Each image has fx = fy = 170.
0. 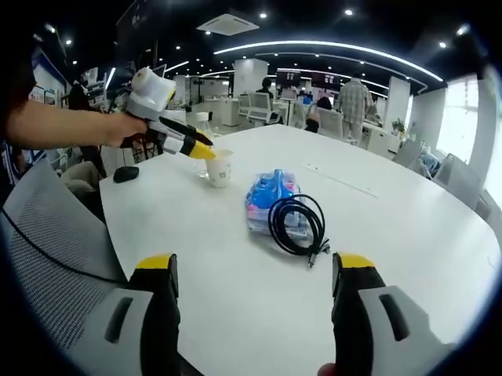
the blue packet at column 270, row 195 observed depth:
356 millimetres
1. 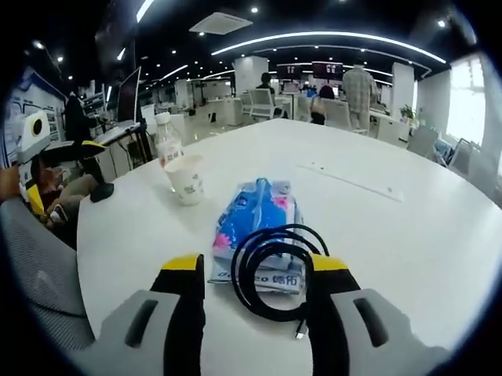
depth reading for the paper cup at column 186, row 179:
275 millimetres
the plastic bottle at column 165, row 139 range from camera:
291 millimetres
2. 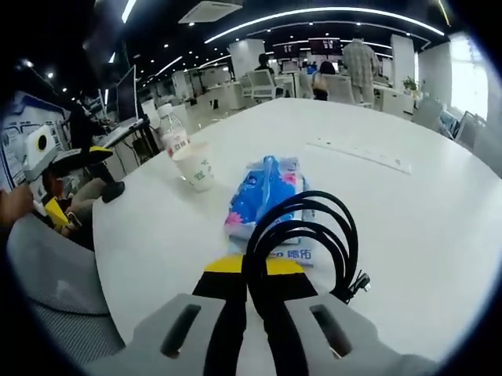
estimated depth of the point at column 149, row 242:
236 millimetres
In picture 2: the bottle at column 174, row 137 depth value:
303 millimetres
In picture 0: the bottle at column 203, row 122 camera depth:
392 millimetres
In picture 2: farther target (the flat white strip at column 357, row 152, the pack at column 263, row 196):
the flat white strip
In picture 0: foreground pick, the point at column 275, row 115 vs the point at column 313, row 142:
the point at column 313, row 142
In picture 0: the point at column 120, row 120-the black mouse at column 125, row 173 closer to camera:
the point at column 120, row 120
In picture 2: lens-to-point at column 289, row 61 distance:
2757 millimetres
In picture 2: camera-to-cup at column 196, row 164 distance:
286 millimetres
